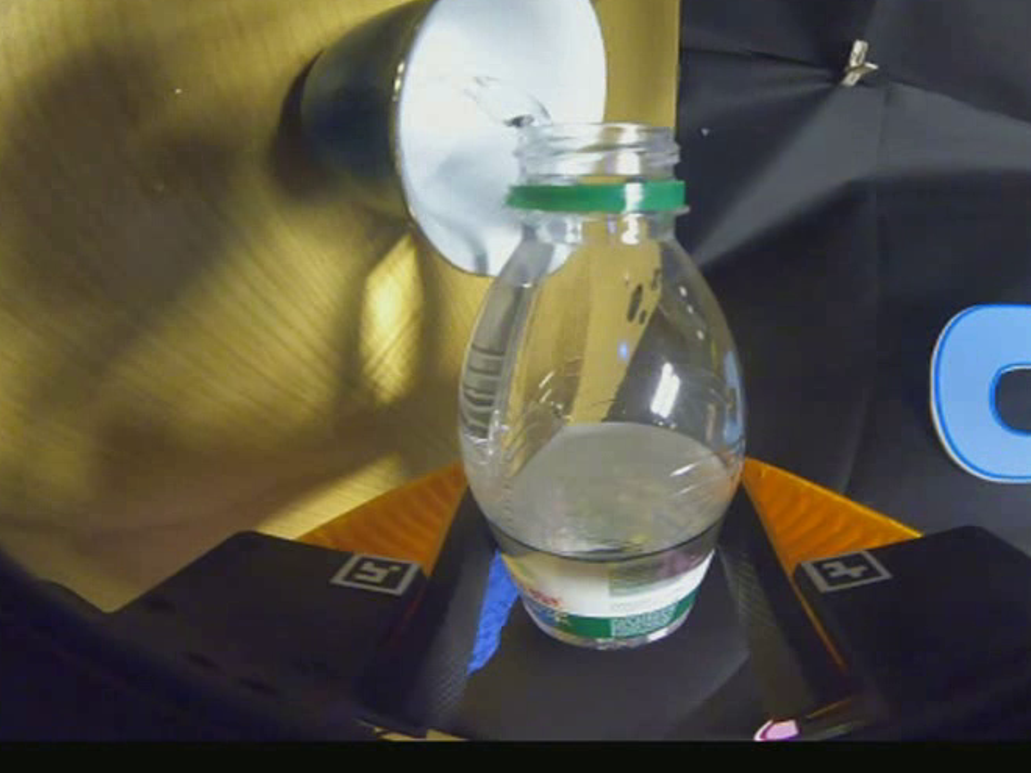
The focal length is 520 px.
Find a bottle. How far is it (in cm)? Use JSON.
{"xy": [605, 409], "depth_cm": 9.4}
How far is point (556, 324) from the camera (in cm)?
9.4
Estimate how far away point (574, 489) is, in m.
0.096
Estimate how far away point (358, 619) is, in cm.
6.1
